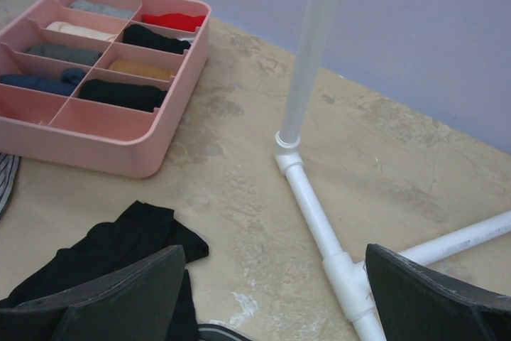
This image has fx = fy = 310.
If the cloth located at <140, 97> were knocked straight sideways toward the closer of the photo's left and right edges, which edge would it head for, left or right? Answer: left
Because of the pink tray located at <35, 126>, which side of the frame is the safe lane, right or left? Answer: right
